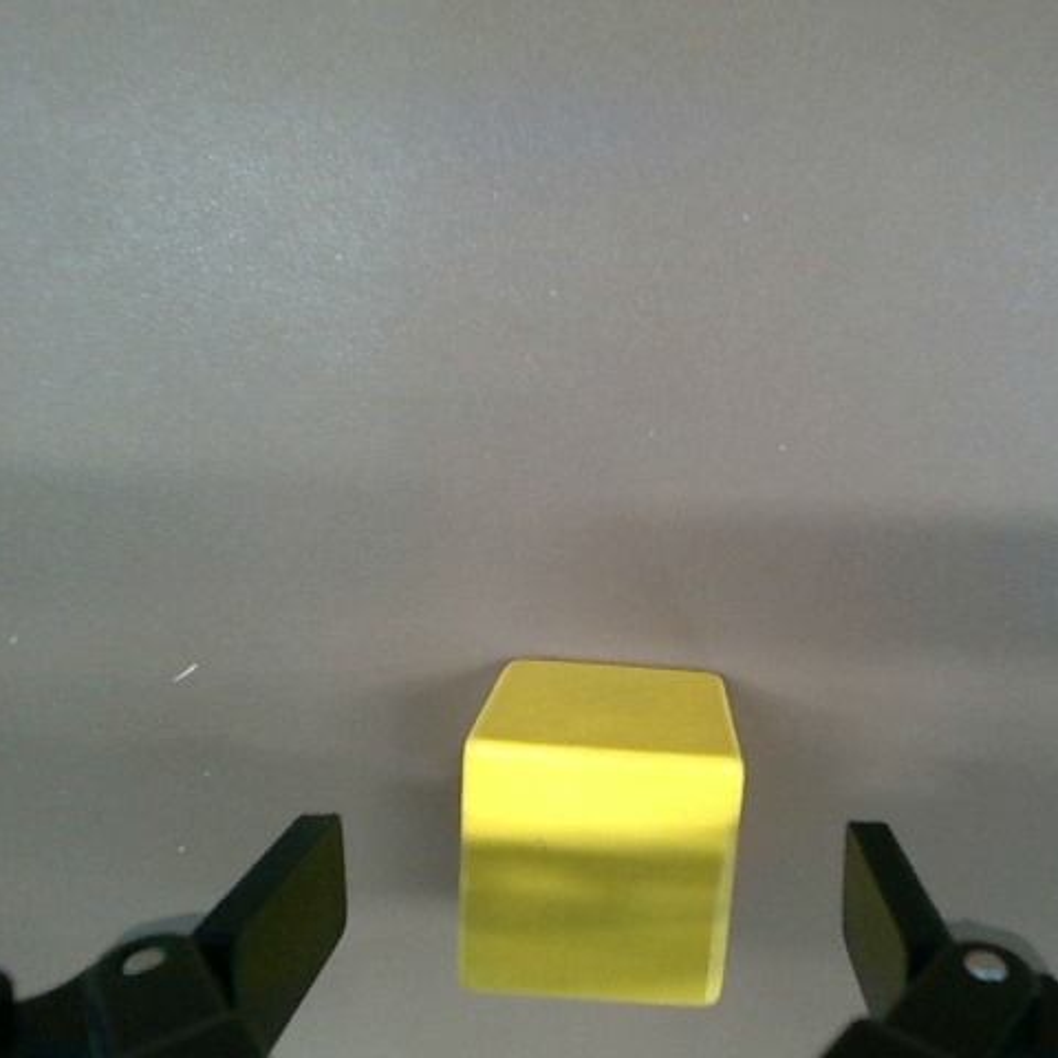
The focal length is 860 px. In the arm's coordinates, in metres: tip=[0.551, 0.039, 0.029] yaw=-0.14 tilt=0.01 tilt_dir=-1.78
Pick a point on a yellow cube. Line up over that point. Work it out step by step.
Yellow cube: at (605, 772)
Going straight down, the gripper lands at: (601, 842)
Offset right in the image ~ 0.001 m
Offset up in the image ~ 0.018 m
Image right, in the arm's axes = (cos(yaw), sin(yaw)) = (cos(-0.14), sin(-0.14)) = (0.990, -0.140)
Image up, in the arm's axes = (-sin(yaw), cos(yaw)) = (0.140, 0.990)
Move = offset right * image right + offset up * image up = 0.001 * (0.990, -0.140) + 0.018 * (0.140, 0.990) = (0.004, 0.018) m
Goal = tip + move = (0.551, 0.039) + (0.004, 0.018) = (0.555, 0.057) m
Distance to move = sqrt(0.004**2 + 0.018**2) = 0.018 m
Lined up before moving (within 0.02 m)? 0.018 < 0.02, so yes
